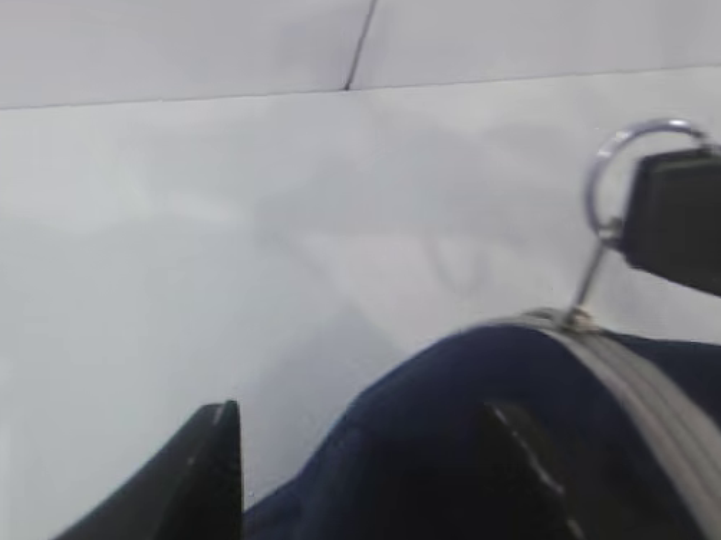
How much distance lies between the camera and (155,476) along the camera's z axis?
0.090m

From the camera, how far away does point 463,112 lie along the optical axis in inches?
20.05

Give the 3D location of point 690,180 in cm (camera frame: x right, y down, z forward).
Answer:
(7.3, -2.0, 15.9)

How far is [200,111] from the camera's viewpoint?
1.460 feet

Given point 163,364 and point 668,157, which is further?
point 163,364

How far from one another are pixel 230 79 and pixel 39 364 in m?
0.211

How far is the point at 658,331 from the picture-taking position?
1.466ft

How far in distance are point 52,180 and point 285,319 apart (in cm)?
15.1

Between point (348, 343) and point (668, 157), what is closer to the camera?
point (668, 157)

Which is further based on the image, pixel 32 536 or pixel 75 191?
pixel 75 191

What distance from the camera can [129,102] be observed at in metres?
0.433

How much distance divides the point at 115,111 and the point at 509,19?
0.867 feet

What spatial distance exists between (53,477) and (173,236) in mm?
140

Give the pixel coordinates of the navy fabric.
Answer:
[433, 491]

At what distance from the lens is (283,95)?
1.549 feet

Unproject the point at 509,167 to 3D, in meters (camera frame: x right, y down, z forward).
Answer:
(0.103, -0.071, 0.491)

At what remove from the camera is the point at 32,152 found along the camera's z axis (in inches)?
15.62

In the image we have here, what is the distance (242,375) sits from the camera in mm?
352
